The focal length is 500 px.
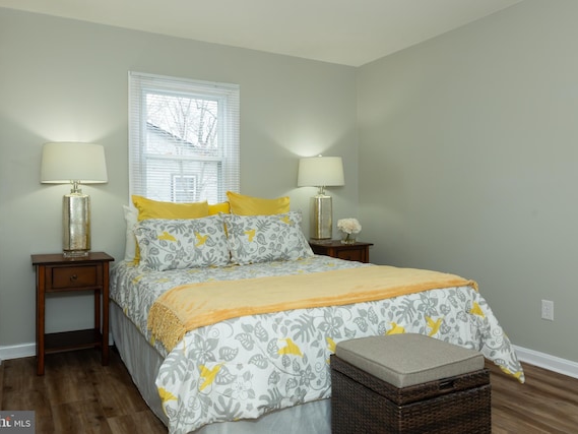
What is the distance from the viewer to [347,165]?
503 cm

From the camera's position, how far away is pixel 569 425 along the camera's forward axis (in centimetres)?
245

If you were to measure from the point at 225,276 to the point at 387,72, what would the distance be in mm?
2740

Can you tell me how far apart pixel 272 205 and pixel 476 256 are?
168cm

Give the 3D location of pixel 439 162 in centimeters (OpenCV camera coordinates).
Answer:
(125, -46, 413)

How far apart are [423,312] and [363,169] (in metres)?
2.70

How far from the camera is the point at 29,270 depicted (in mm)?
3613

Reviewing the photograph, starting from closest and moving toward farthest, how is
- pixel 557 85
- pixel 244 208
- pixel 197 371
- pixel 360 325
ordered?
pixel 197 371
pixel 360 325
pixel 557 85
pixel 244 208

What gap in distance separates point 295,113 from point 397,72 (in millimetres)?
1011

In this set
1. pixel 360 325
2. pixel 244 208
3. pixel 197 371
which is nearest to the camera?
pixel 197 371

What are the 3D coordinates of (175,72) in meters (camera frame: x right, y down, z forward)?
(-0.94, -1.20, 4.12)

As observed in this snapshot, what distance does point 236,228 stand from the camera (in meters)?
3.62

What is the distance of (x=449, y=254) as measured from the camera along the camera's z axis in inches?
160

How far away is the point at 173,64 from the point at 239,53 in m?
0.62

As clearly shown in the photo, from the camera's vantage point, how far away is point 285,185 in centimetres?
466

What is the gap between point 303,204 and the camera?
4765 mm

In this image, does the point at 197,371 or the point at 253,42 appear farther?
the point at 253,42

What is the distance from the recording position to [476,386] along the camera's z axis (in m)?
2.00

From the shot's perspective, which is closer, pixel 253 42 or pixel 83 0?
pixel 83 0

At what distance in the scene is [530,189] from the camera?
11.2ft

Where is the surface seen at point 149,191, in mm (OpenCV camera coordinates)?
(-1139, -208, 4060)

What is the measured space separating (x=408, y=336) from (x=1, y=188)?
2966 mm

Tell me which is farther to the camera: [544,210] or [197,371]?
[544,210]
